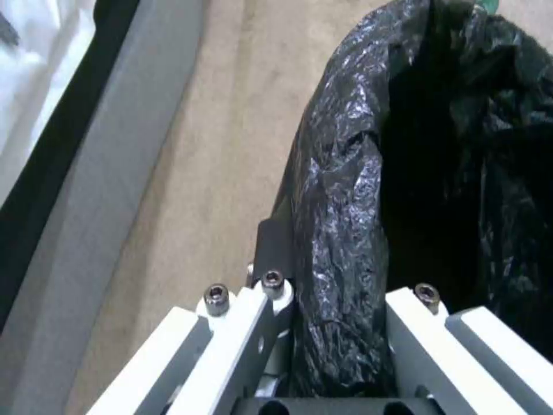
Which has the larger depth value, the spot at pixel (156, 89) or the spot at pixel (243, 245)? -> the spot at pixel (156, 89)
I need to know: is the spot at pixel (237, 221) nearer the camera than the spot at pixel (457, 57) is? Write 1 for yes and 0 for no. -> 0
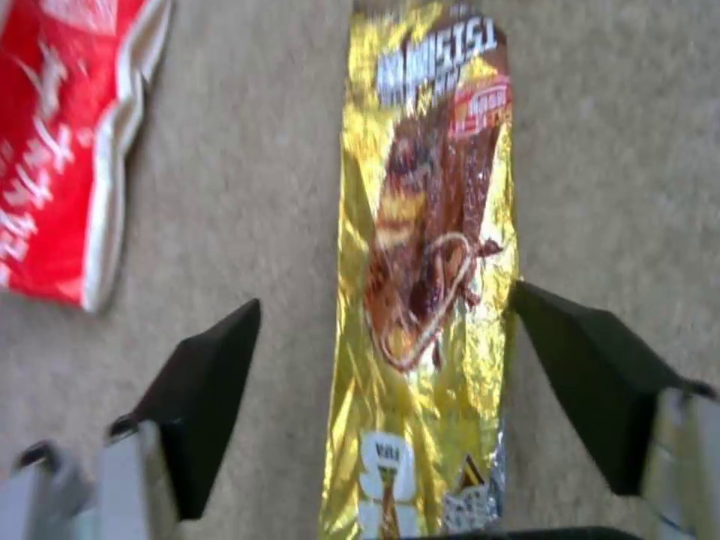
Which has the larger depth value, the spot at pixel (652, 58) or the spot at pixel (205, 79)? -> the spot at pixel (205, 79)
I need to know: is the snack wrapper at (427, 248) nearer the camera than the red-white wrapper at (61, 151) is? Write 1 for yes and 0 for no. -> 1
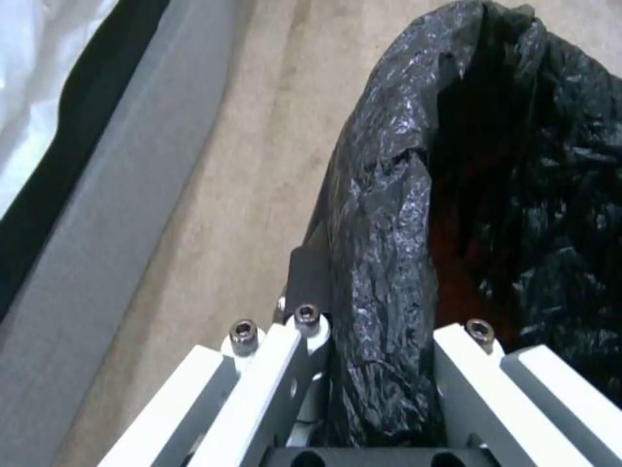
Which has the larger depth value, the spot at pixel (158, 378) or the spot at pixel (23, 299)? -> the spot at pixel (158, 378)
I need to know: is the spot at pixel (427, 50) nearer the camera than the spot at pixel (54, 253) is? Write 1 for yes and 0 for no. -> 1
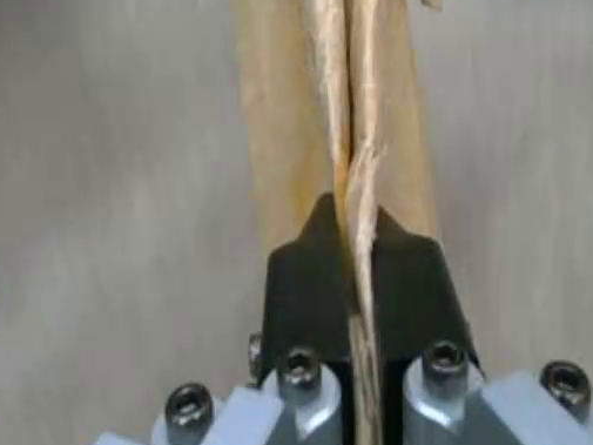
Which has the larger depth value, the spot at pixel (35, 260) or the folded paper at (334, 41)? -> the spot at pixel (35, 260)
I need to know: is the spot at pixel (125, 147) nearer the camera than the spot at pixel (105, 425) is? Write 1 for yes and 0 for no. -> 0
